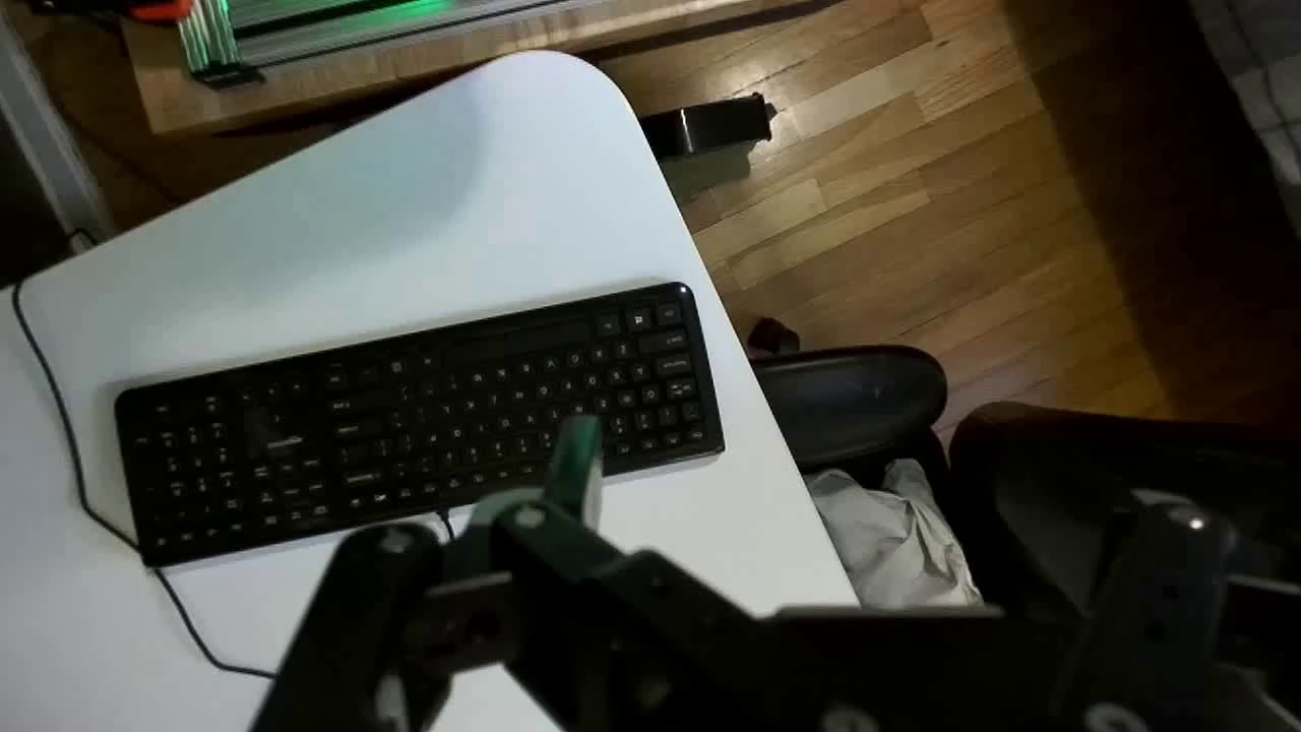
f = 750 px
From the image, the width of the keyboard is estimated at 136 mm.
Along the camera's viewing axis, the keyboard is 572 mm out.
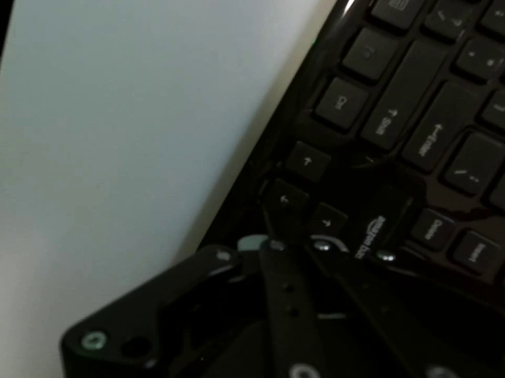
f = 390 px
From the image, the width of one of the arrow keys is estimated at 17 mm.
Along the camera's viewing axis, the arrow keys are 170 mm out.
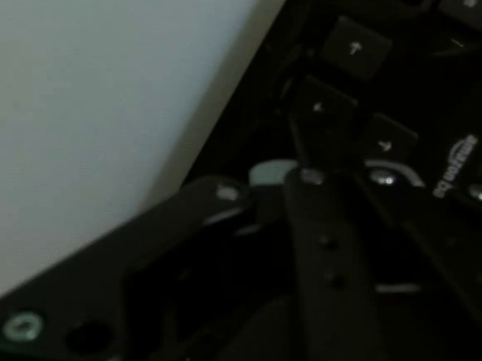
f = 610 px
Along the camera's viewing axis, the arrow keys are 170 mm out.
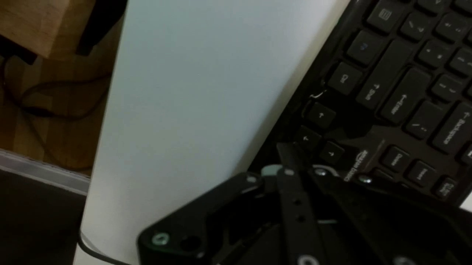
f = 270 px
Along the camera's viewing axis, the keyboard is 181 mm out.
